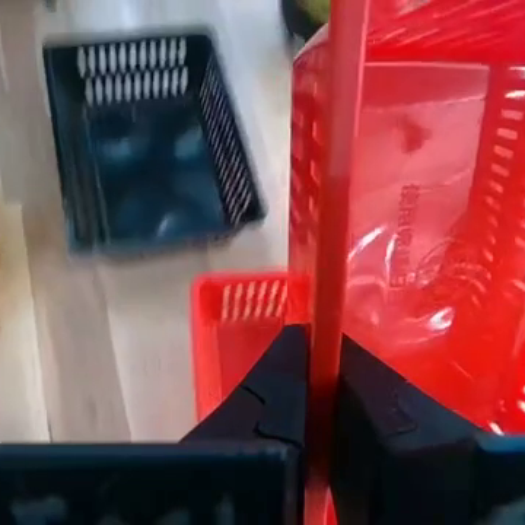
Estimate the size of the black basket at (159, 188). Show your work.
True size ~ 15.1 cm
Edges: (141, 36), (169, 246)
Apparent size = sqrt((169 - 141)**2 + (246 - 36)**2) = 212 px
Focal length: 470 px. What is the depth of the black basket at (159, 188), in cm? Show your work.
Distance from the camera = focal length * true size / apparent size = 470 * 15.1 / 212 = 33.5 cm
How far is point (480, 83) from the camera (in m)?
0.167
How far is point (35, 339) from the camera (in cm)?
28.9
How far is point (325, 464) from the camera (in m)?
0.083
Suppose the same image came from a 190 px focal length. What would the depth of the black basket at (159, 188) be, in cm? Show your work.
Distance from the camera = focal length * true size / apparent size = 190 * 15.1 / 212 = 13.5 cm
